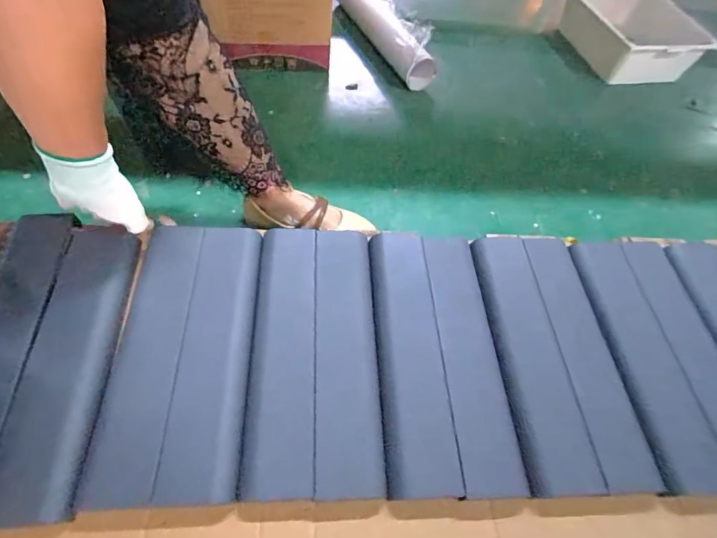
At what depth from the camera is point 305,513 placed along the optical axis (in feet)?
1.306

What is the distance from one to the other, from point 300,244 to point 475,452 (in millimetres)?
326

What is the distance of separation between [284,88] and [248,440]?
85.1 centimetres

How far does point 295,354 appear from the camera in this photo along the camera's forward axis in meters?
0.464

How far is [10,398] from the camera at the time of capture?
0.403m

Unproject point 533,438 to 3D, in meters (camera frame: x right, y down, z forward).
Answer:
(0.188, 0.181, 0.431)

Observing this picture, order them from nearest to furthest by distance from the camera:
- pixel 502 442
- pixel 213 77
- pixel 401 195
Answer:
pixel 502 442 → pixel 213 77 → pixel 401 195

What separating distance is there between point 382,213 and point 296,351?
39.3 centimetres

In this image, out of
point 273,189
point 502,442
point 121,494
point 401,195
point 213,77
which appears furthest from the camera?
point 401,195

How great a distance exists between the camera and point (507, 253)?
0.585 m

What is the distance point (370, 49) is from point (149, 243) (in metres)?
0.874

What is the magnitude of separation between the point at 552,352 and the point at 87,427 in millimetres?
516

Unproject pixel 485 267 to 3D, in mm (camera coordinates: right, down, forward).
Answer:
(177, -2, 561)

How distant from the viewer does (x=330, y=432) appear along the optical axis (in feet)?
1.374

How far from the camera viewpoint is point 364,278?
53.5 cm

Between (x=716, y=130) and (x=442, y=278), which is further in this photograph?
(x=716, y=130)

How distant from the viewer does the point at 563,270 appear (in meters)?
0.556

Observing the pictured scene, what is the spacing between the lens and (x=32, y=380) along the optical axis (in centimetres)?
41.6

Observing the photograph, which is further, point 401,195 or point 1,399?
point 401,195

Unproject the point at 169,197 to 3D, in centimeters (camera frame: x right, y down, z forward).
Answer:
(-35.0, -13.2, 74.8)

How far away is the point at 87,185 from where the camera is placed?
428 mm

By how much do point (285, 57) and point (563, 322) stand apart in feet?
2.875
